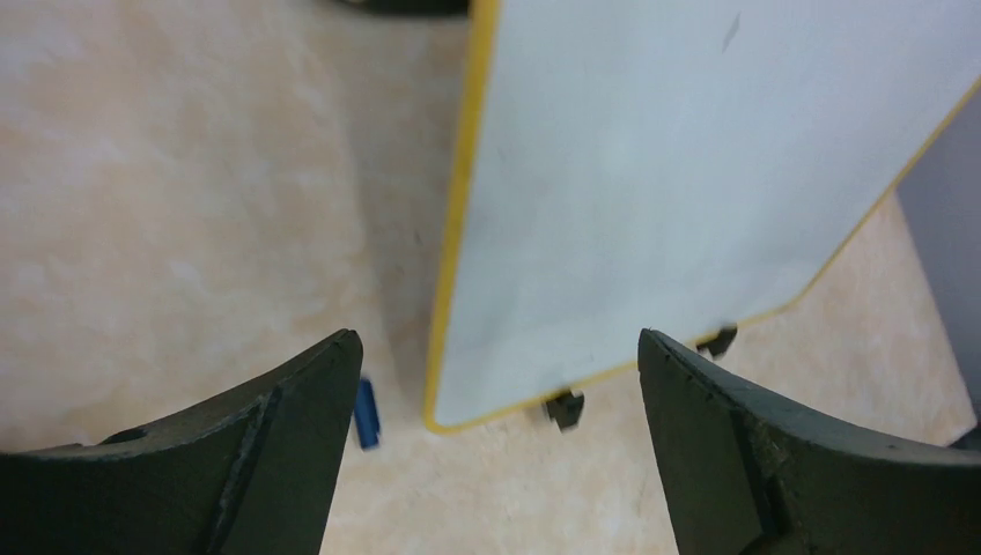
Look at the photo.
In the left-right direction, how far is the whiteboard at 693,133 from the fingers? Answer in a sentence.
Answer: Measured sideways from the fingers, the position of the whiteboard at 693,133 is 82 millimetres to the right.
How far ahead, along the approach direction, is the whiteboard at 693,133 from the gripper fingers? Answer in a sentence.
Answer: To be level with the whiteboard at 693,133, the gripper must still advance 101 millimetres.
